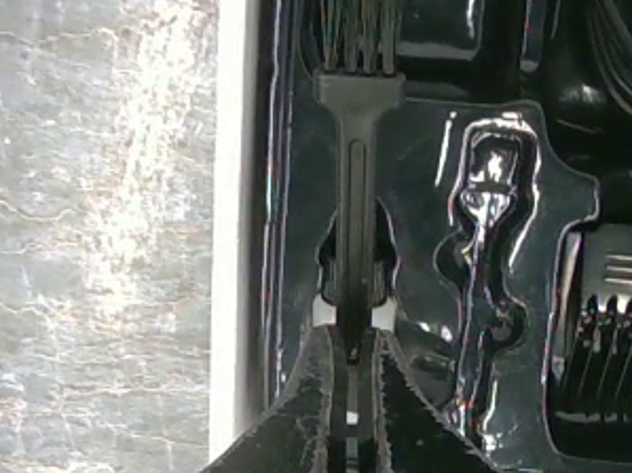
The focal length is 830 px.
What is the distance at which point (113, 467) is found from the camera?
11.10 inches

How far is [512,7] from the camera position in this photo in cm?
19.8

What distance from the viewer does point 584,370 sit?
20.7cm

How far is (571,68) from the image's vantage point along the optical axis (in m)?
0.193

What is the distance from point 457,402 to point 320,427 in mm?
114

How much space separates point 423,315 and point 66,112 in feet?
0.410

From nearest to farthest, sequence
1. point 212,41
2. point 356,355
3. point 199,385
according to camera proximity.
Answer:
point 356,355
point 212,41
point 199,385

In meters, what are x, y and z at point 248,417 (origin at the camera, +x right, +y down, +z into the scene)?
(-0.016, 0.045, 0.207)

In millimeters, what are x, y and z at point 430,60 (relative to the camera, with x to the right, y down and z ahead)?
(31, -47, 220)

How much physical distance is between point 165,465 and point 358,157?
0.178 metres

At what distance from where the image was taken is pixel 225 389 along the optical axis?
0.663ft

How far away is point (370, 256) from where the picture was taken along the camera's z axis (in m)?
0.142

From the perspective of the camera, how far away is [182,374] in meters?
0.270

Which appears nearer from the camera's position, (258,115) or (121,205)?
(258,115)

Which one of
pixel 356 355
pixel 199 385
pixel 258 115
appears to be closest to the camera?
pixel 356 355

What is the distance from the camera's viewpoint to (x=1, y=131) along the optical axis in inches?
9.98

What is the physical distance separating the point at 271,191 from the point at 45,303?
112mm

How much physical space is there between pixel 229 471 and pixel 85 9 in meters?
0.188

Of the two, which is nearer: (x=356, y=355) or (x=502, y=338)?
(x=356, y=355)

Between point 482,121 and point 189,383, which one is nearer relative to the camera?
point 482,121

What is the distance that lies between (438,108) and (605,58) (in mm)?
43

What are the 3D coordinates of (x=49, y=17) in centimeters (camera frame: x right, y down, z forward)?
(-7.6, -6.3, 24.2)

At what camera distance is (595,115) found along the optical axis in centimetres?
19.3
